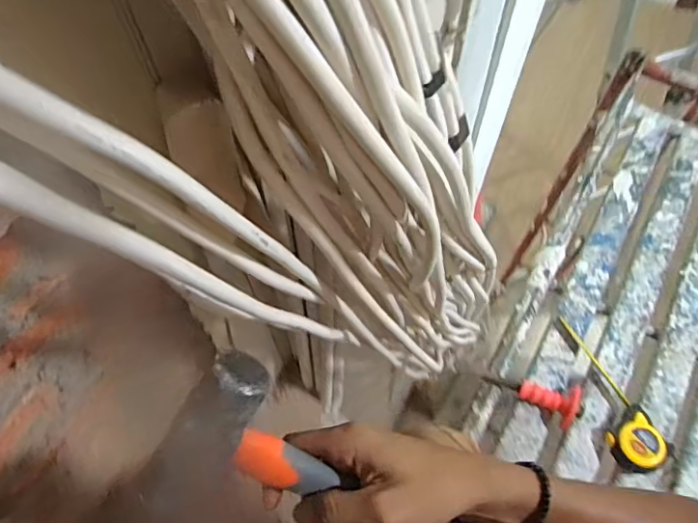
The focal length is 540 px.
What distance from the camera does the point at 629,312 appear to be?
1019mm

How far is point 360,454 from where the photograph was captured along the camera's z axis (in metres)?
0.34

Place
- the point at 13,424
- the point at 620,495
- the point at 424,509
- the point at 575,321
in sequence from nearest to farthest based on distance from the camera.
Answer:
the point at 424,509 < the point at 620,495 < the point at 13,424 < the point at 575,321

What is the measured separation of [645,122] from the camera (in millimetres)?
1230

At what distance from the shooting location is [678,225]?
3.649ft

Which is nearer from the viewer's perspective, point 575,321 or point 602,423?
point 602,423

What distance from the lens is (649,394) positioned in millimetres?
952

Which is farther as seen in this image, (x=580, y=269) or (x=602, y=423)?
(x=580, y=269)

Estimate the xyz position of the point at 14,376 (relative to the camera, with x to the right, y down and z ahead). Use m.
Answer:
(-0.326, 0.114, 0.547)

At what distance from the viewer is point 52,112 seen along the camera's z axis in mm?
174

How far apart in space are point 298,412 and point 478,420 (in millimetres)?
335

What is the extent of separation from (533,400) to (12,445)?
75.0 cm

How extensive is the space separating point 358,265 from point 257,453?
16.2 cm

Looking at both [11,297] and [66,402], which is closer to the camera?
[11,297]

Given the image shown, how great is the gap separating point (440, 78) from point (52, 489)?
0.67 m

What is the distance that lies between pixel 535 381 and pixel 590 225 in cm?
37.0

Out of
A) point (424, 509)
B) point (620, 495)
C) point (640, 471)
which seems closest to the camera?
point (424, 509)

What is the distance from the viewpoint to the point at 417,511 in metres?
0.32

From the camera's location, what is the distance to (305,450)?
1.177 ft

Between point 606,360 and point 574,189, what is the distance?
0.38 metres

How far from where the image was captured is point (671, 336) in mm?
1010

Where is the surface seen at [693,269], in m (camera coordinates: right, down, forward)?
(0.717, 0.018, 1.077)

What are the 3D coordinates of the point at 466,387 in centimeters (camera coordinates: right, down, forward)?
(21.0, 22.3, 93.4)
